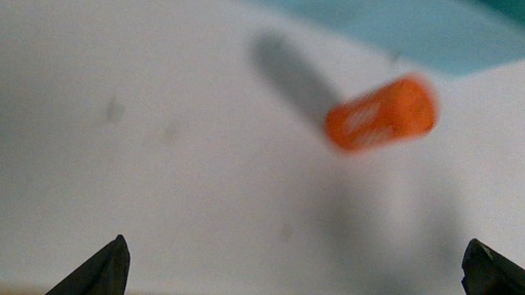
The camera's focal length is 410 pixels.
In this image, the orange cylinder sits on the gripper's right.
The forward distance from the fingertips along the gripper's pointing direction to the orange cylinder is 7.3 inches.
